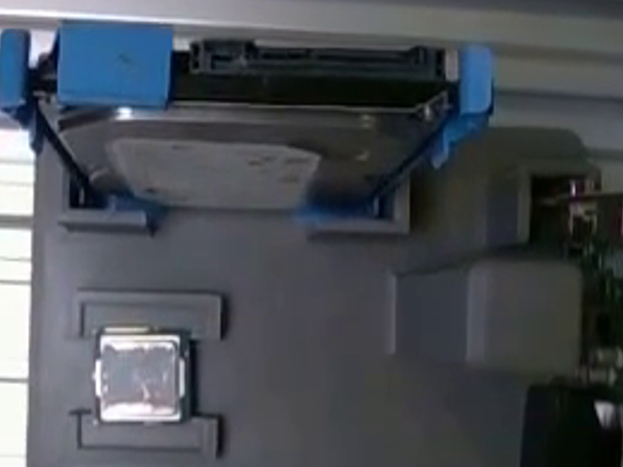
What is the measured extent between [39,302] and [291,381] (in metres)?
0.103

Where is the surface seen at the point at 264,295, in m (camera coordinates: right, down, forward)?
(-0.019, 0.025, 0.372)

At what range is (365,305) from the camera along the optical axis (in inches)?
14.80

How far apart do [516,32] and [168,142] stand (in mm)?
197

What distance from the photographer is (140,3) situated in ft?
1.255

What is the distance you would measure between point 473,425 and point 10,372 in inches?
7.26

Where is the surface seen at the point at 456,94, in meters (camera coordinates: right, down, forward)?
(0.033, -0.032, 0.229)

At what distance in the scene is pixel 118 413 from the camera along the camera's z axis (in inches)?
13.78

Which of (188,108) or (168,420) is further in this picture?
(168,420)

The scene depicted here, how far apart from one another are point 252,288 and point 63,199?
8.3 cm

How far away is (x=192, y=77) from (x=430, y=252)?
17.7 cm

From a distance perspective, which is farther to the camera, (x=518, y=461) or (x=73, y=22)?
(x=518, y=461)

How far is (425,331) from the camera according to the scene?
319 mm

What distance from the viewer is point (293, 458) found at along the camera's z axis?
368mm

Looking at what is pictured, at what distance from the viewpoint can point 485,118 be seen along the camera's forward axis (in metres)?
0.229

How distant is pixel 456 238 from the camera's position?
1.253 ft

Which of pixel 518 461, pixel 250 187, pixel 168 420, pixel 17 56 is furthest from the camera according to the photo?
pixel 518 461

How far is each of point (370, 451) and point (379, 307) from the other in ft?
0.186

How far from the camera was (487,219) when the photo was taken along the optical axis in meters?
0.381

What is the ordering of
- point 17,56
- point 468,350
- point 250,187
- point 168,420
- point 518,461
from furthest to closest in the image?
1. point 518,461
2. point 168,420
3. point 250,187
4. point 468,350
5. point 17,56

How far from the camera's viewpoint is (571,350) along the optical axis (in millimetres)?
243

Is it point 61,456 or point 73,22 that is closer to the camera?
point 73,22

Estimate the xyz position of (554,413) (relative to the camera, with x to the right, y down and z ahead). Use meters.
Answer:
(0.083, 0.063, 0.333)
